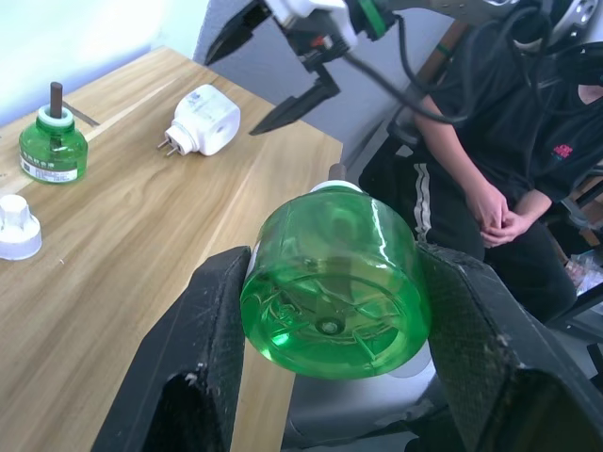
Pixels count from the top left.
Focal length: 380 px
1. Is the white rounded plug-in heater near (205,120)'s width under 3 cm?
No.
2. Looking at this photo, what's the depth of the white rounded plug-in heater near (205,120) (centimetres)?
38.3 cm.
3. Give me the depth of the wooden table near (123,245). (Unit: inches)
11.4 in.
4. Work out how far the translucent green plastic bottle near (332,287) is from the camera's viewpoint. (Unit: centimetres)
8.1 cm.
